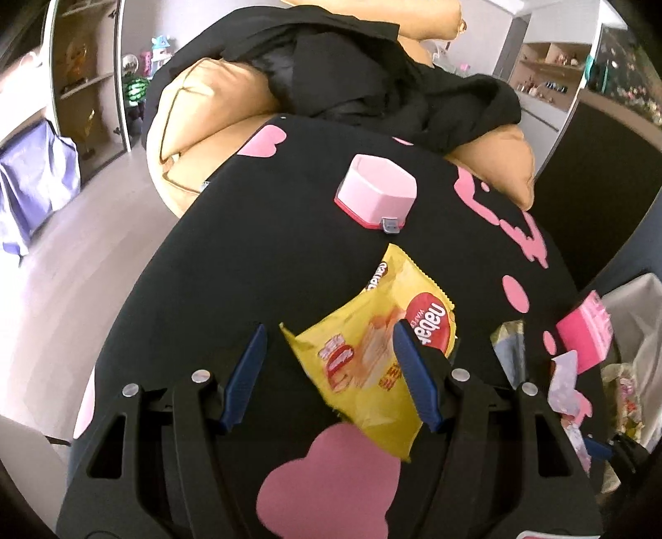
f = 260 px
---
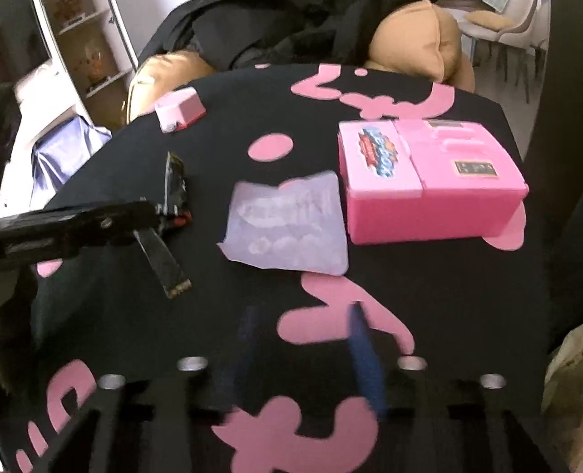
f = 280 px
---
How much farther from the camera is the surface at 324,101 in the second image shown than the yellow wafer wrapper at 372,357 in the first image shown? 183 millimeters.
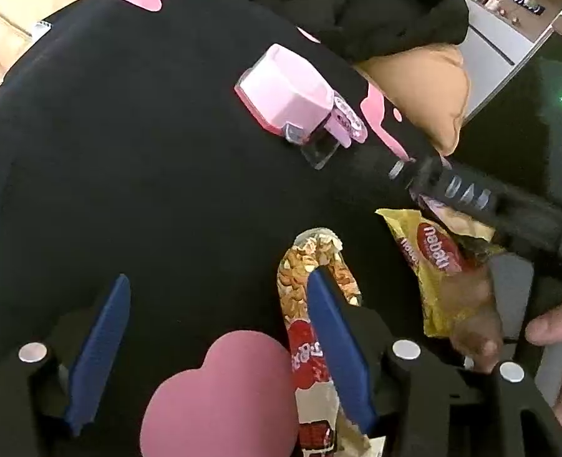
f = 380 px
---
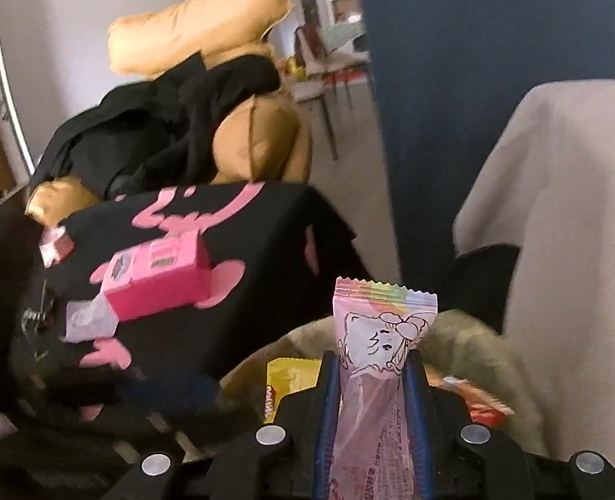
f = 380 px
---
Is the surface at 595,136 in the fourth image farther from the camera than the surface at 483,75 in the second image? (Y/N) N.
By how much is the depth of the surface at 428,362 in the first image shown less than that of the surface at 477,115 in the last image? 263 millimeters.
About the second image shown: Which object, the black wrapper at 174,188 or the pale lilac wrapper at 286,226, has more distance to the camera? The black wrapper.
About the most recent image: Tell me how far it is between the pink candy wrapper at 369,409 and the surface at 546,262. 163 millimeters.
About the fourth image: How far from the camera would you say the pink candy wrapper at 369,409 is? 101 millimeters.
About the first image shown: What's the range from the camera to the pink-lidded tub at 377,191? 180 millimeters.
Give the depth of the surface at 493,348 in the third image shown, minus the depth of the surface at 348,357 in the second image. 65 millimeters.
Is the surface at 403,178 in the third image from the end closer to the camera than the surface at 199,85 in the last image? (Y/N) Y.
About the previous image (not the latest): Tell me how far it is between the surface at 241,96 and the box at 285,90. 33 millimeters.
